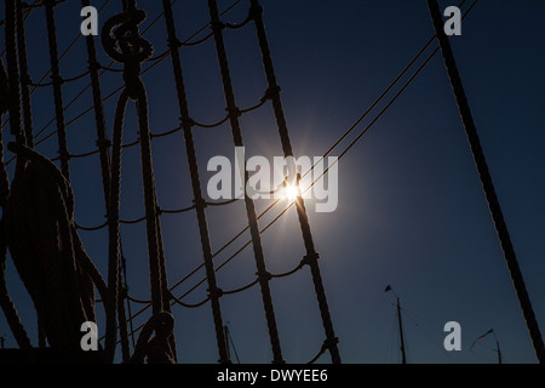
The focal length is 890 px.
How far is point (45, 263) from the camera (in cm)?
342.3
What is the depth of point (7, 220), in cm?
355.5
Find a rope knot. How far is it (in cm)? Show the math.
Pixel: (127, 46)
Opposite edges: (121, 13), (137, 98)
Apparent size = sqrt((137 - 121)^2 + (98 - 13)^2) = 86 px
Physical size ≈ 38.1 cm
Distance from the camera = focal length * physical size / apparent size = 890 * 38.1 / 86 = 394.3 cm
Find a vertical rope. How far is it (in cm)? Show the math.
Pixel: (114, 226)
Opposite edges: (109, 359), (124, 90)
Apparent size = sqrt((124 - 109)^2 + (359 - 90)^2) = 269 px
Physical size ≈ 109.6 cm
Distance from the camera = focal length * physical size / apparent size = 890 * 109.6 / 269 = 362.6 cm
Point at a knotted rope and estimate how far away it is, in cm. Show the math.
Pixel: (135, 89)
Opposite edges: (127, 9), (166, 355)
Apparent size = sqrt((166 - 127)^2 + (355 - 9)^2) = 348 px
Physical size ≈ 153.6 cm
Distance from the camera = focal length * physical size / apparent size = 890 * 153.6 / 348 = 392.8 cm
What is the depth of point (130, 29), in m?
3.970
